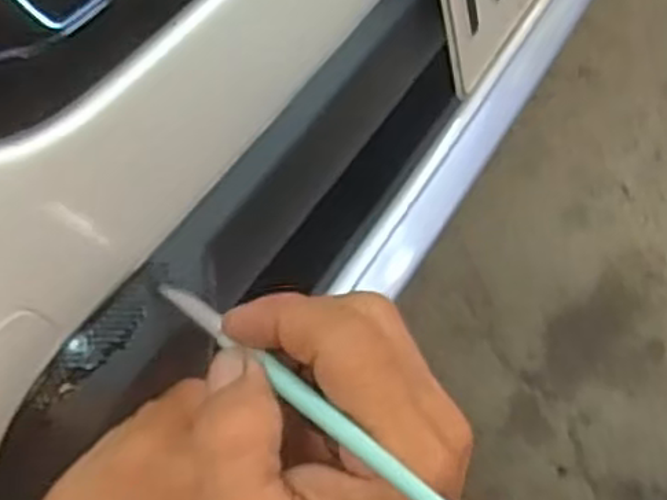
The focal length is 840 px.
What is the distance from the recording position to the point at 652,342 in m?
0.792

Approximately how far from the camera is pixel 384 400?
0.237 meters

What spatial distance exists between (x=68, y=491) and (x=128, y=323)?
5.6cm

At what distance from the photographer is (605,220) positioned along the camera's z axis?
86.6 centimetres

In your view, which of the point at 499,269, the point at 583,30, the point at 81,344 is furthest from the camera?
the point at 583,30

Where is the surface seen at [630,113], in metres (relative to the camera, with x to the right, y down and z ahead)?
(0.345, -0.158, 0.923)

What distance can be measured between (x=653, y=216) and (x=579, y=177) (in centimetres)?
9.1

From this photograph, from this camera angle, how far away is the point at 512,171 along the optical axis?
90.4 centimetres

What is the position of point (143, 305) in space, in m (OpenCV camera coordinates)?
(-0.063, 0.018, 0.313)

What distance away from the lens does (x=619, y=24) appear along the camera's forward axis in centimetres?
97.3

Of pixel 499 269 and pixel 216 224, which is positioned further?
pixel 499 269

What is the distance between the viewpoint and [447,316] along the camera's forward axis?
850 mm

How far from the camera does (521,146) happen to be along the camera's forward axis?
919 mm

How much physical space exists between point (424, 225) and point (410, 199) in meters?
0.018

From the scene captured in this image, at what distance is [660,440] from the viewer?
74.7 centimetres

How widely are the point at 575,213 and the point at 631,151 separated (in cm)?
10.7

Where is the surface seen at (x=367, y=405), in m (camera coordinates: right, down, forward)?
(0.011, 0.042, 0.237)

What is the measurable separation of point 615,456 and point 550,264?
20.4 centimetres

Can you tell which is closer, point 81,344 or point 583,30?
point 81,344

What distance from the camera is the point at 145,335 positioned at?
313mm

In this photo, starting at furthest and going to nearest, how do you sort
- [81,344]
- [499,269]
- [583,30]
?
[583,30]
[499,269]
[81,344]

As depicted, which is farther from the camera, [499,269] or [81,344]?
[499,269]

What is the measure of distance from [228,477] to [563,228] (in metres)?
0.694
